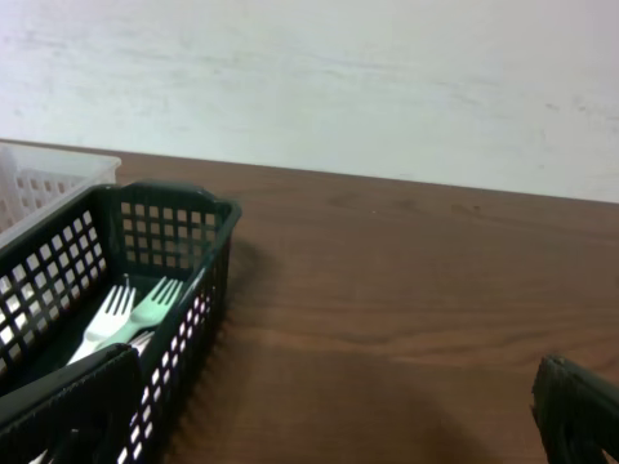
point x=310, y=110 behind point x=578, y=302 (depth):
17.6 cm
